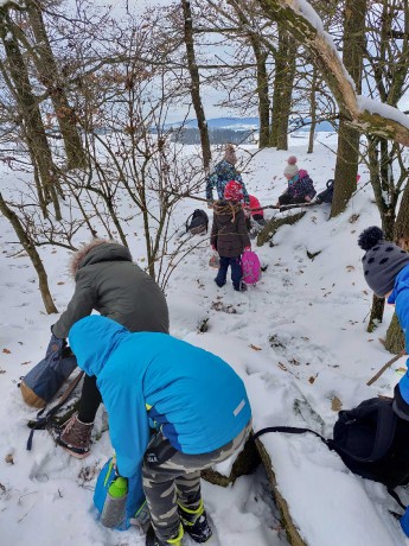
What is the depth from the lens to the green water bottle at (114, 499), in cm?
210.0
